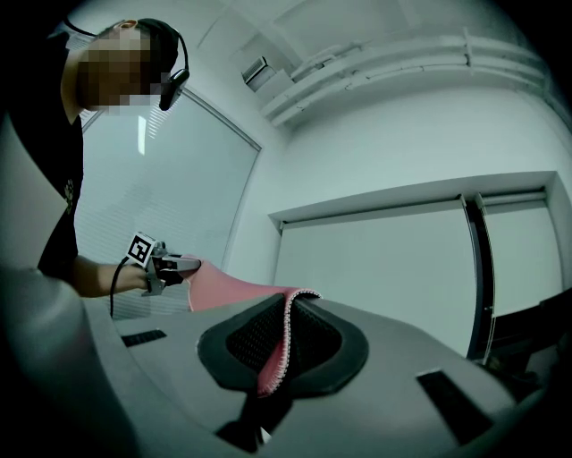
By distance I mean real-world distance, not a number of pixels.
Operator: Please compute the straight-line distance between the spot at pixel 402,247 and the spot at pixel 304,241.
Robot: 64.1 cm
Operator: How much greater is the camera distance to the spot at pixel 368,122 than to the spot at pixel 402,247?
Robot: 24.2 cm
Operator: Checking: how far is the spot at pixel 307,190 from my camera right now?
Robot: 95.9 cm
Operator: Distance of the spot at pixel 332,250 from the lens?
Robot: 84.4 cm
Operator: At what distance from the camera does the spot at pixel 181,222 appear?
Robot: 64.8 cm
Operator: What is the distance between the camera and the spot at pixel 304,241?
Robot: 100.6 cm
